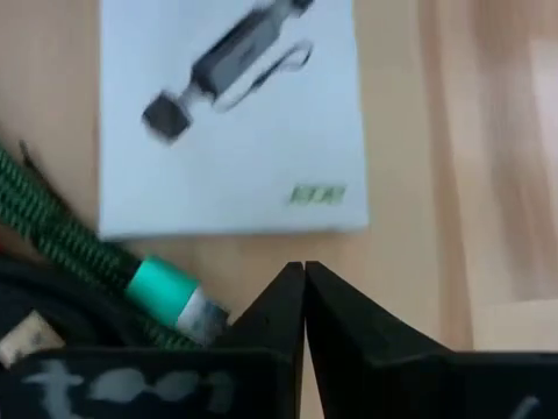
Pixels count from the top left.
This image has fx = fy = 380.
Input: Using depth, how far is the spot at pixel (470,324) from the spot at pixel (5,360)?
Output: distance from the spot at pixel (470,324) to the spot at pixel (5,360) is roughly 150 millimeters
Input: Tell me if the white flat printed packet located at (230,116) is beyond 70 millimeters from the camera. (yes/no)
Output: Yes.
Input: How far from the camera would you say the spot at pixel (63,108) is?
Output: From the look of it, the spot at pixel (63,108) is 121 millimeters from the camera.
Input: Give me the direct distance from the white flat printed packet located at (230,116) to the spot at pixel (63,108).
Output: The estimated distance from the spot at pixel (63,108) to the white flat printed packet located at (230,116) is 54 millimeters.
Input: From where this photo was taken, how far away is the spot at pixel (147,178)?
Output: The estimated depth of the spot at pixel (147,178) from the camera is 122 millimeters.
Input: Need the farther of the spot at pixel (470,324) and the spot at pixel (5,360) from the camera.
Output: Depth comparison of the spot at pixel (470,324) and the spot at pixel (5,360): the farther is the spot at pixel (470,324).
Input: Tell me if the spot at pixel (310,33) is beyond 270 millimeters from the camera. (yes/no)
Output: No.
